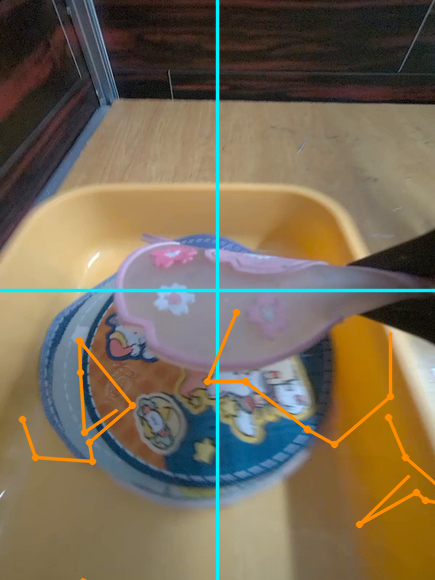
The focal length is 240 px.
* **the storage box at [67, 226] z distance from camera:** 23.6 cm
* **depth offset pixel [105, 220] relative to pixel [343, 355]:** 7.5 cm
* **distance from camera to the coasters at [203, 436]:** 14.9 cm
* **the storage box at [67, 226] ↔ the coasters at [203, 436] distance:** 21.7 cm
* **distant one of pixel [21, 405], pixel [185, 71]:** pixel [185, 71]
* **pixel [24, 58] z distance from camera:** 33.3 cm
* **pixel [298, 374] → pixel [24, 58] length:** 49.8 cm
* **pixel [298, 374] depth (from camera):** 17.3 cm
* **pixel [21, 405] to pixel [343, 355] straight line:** 21.7 cm
